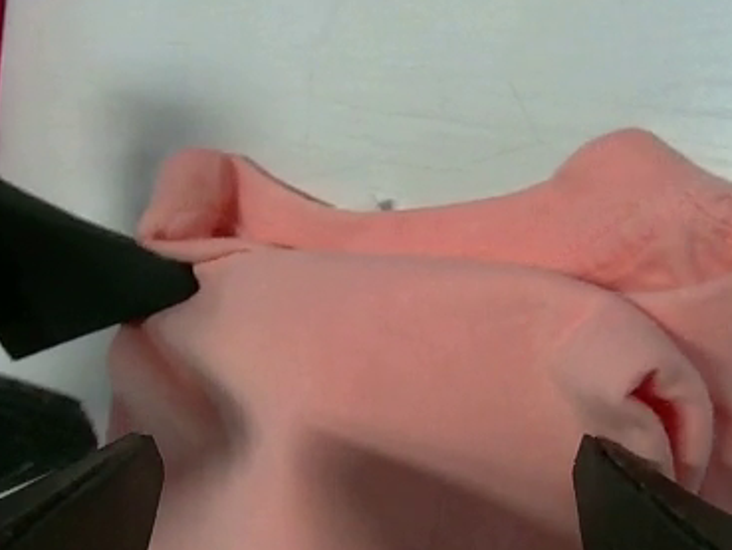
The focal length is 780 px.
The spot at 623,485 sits 5 inches from the camera.
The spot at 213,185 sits 10 inches from the camera.
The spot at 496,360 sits 6 inches from the camera.
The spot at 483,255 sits 7 inches from the camera.
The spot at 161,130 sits 12 inches from the camera.
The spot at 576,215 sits 6 inches from the camera.
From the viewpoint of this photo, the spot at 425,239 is 7 inches away.
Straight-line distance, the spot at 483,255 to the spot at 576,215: 1 inch.
